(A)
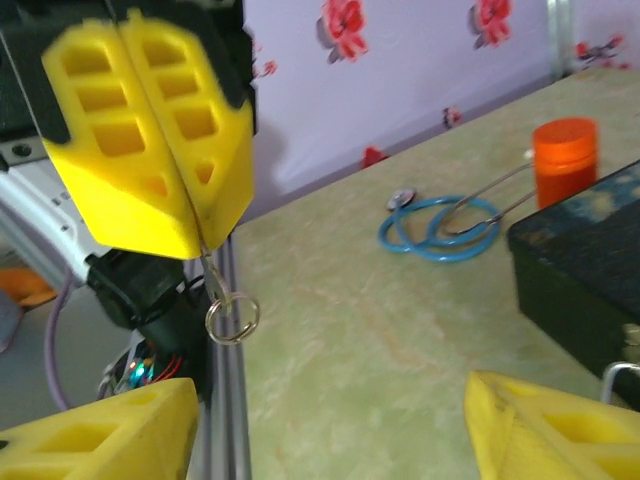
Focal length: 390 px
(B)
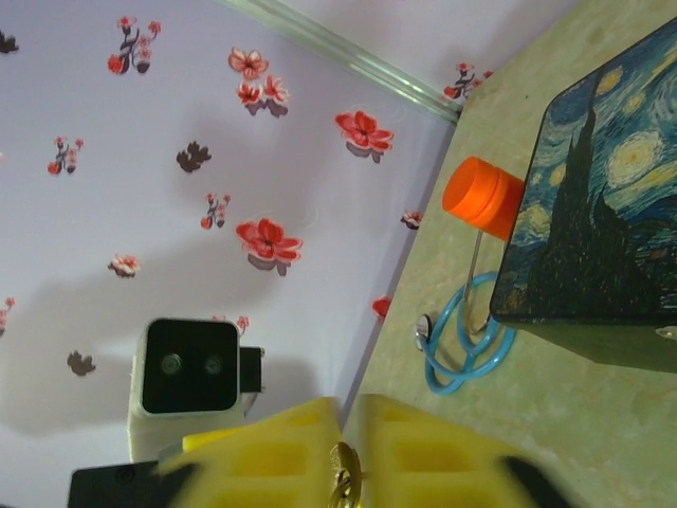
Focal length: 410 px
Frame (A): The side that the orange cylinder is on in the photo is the right.
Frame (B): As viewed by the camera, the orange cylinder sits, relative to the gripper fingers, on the right.
